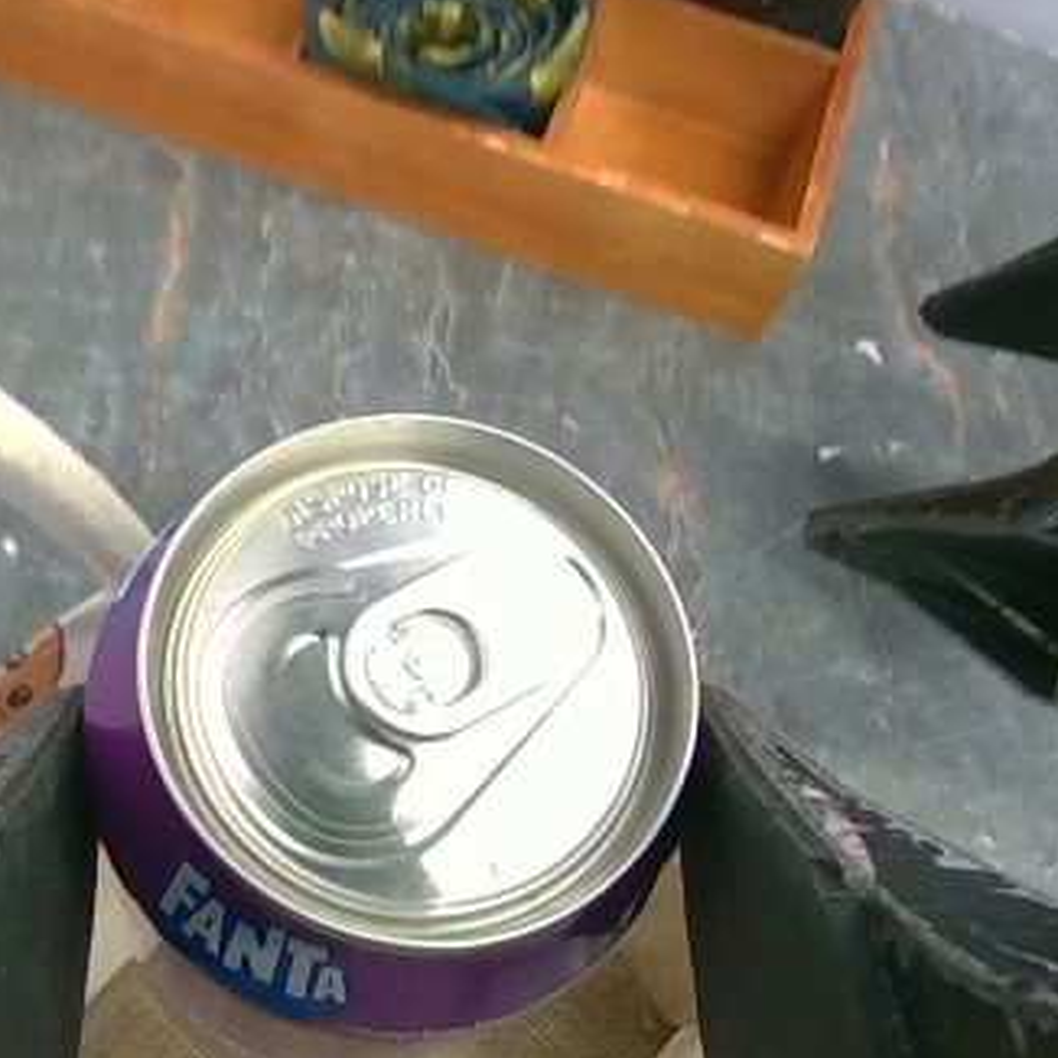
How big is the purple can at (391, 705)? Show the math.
Physical size ≈ 6.1 cm
Edge pixels: (319, 1026), (456, 420)
Apparent size = √((456 − 319)² + (1026 − 420)²) = 621 px
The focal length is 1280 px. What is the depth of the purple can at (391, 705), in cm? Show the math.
Distance from the camera = focal length × physical size / apparent size = 1280 × 6.1 / 621 = 12.6 cm
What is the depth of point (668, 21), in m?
0.432
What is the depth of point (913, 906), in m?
0.084
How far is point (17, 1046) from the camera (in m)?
0.103
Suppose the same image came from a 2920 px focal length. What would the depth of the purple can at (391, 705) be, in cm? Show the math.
Distance from the camera = focal length × physical size / apparent size = 2920 × 6.1 / 621 = 28.7 cm
